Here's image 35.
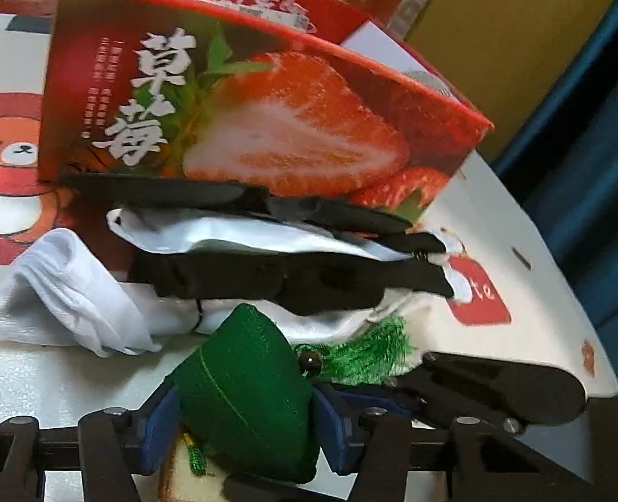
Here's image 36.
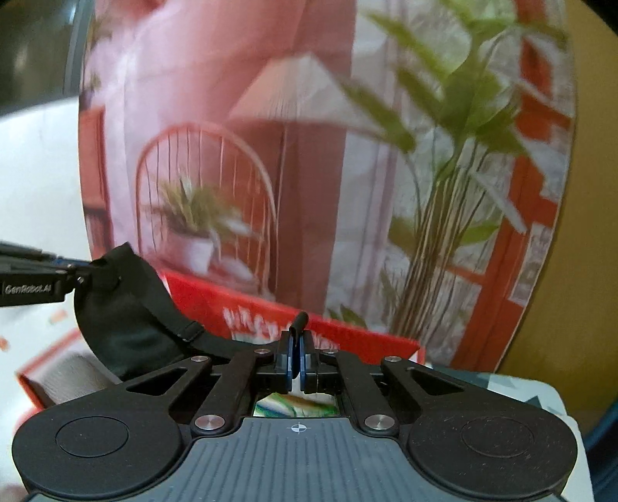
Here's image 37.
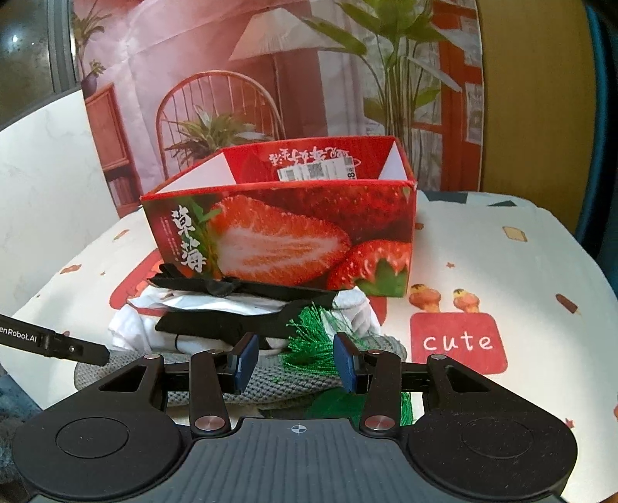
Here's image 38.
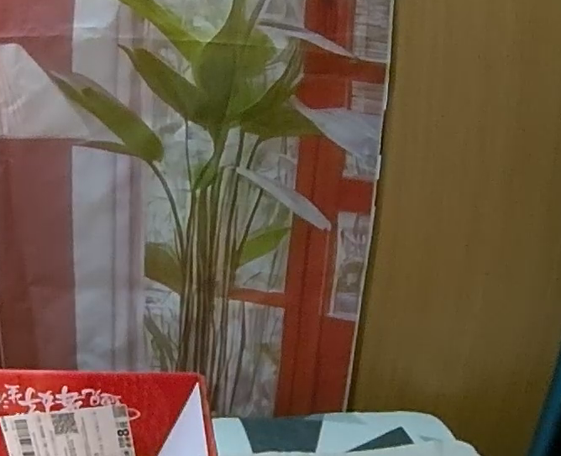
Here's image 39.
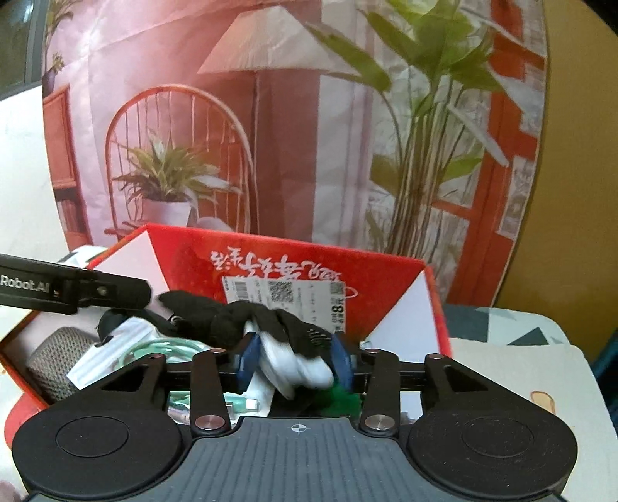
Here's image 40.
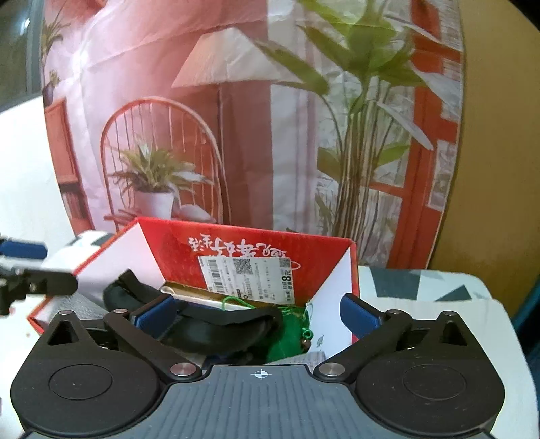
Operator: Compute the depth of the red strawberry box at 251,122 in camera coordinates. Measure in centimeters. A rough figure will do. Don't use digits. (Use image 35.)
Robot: Twenty-five centimetres
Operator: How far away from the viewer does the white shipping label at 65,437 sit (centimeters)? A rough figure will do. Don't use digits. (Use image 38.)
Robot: Fifty-seven centimetres
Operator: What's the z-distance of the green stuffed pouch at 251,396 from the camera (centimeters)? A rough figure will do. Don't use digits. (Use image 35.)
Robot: Fourteen centimetres
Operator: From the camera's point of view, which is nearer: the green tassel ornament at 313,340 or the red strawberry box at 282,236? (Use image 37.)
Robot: The green tassel ornament
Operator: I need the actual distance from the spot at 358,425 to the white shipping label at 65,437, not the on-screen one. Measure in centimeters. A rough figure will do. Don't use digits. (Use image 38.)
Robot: Thirty-seven centimetres
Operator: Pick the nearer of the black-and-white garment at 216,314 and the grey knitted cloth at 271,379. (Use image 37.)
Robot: The grey knitted cloth
